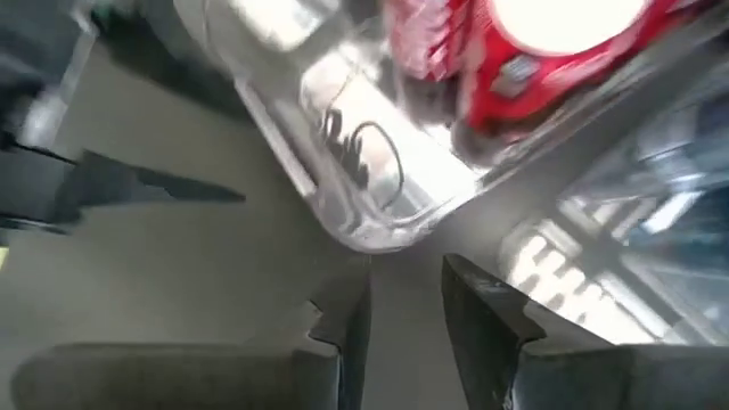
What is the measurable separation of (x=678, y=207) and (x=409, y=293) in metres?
0.184

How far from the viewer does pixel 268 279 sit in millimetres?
282

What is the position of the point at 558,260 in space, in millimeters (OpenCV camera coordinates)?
(127, 35, 247)

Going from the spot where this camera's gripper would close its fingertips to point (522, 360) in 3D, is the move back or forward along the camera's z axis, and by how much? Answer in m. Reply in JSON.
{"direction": "back", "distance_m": 0.051}

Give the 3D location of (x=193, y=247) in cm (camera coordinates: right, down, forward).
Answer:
(-13.9, 3.2, 29.3)

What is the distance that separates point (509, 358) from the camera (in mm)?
63

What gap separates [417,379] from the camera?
0.259 meters

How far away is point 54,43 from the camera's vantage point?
14.1 cm

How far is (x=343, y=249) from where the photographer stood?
0.275 metres

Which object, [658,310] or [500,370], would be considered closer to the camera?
[500,370]

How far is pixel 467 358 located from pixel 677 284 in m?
0.234

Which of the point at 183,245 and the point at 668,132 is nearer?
the point at 668,132

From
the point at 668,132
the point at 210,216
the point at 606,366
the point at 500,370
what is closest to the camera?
the point at 606,366

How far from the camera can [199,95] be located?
30.1cm

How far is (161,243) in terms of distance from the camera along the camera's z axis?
0.978 ft

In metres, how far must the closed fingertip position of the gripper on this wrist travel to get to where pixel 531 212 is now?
0.178

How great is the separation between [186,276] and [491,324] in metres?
0.281

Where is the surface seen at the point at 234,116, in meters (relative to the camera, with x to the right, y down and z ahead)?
(-0.107, -0.072, 0.295)

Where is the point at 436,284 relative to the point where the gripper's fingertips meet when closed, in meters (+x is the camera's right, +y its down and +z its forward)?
(0.038, 0.036, 0.152)

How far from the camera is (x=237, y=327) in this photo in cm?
28.3

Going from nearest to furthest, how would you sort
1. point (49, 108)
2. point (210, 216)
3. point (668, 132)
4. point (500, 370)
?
point (500, 370) → point (49, 108) → point (668, 132) → point (210, 216)

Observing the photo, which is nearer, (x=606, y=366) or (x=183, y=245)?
(x=606, y=366)

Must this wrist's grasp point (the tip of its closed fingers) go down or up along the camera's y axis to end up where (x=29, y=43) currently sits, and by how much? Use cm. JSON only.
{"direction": "up", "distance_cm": 7.8}

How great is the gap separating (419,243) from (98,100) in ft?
0.979

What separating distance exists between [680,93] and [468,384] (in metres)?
0.270

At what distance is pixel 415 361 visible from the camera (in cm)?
26.0

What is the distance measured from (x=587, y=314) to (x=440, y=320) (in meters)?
0.096
